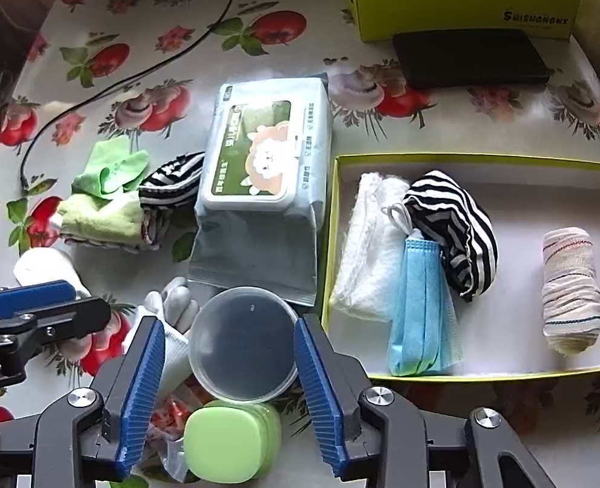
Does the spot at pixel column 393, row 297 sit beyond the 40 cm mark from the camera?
no
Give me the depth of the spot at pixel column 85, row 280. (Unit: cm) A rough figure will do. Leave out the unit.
31
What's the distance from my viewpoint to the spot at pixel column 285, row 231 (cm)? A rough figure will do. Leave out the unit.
24
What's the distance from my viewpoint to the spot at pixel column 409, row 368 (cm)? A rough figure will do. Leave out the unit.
21
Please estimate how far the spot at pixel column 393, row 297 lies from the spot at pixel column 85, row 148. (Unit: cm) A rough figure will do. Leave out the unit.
37
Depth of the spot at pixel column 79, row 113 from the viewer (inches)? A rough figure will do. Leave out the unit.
16
